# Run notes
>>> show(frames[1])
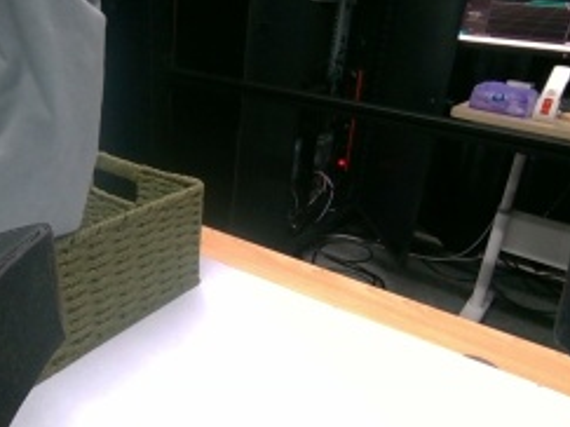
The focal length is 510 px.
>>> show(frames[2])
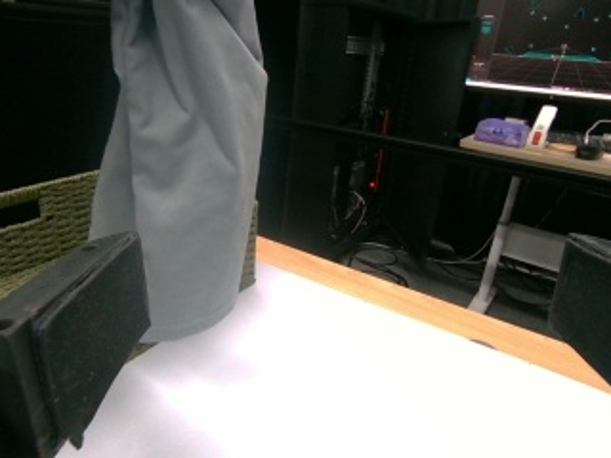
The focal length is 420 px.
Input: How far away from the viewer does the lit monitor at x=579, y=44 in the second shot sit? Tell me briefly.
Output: Estimated at 135.4 cm.
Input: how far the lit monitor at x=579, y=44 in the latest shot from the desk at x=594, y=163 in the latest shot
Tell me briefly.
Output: It's about 50.0 cm.
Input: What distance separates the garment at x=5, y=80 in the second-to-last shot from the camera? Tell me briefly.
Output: Its depth is about 28.4 cm.
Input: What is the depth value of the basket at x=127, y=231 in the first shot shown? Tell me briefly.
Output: 45.2 cm or so.
